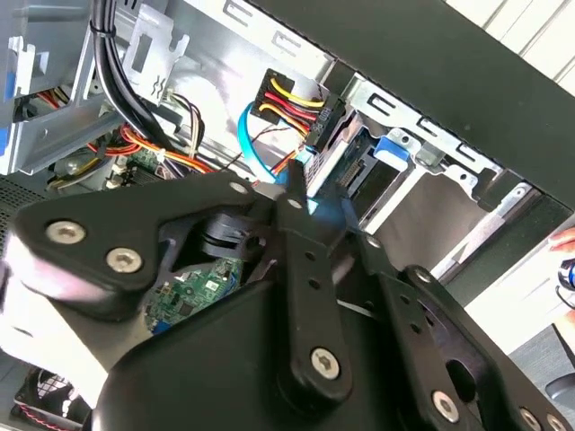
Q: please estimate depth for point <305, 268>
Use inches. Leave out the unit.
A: 3.5
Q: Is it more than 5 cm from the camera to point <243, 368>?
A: yes
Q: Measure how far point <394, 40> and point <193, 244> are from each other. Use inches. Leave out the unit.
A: 4.2
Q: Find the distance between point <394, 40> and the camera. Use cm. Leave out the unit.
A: 13.5
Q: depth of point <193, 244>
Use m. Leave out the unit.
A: 0.107
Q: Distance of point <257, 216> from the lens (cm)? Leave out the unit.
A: 11.7
